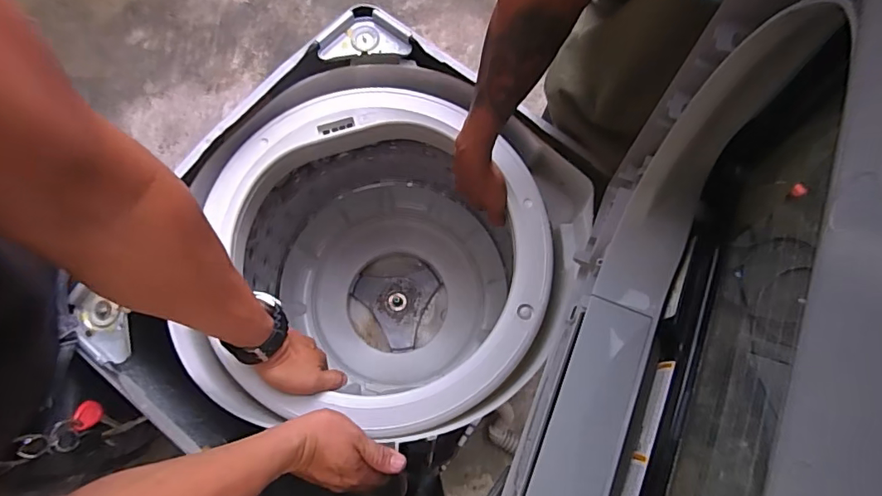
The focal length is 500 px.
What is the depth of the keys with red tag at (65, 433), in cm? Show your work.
Opposite edges: (17, 457), (104, 409)
Actual span ≈ 10.0 cm
Span in the image = √((104 − 17)² + (457 − 409)²) = 99 px
Depth = focal length × actual span ÷ span in the image = 500 × 10.0 ÷ 99 = 50.5 cm
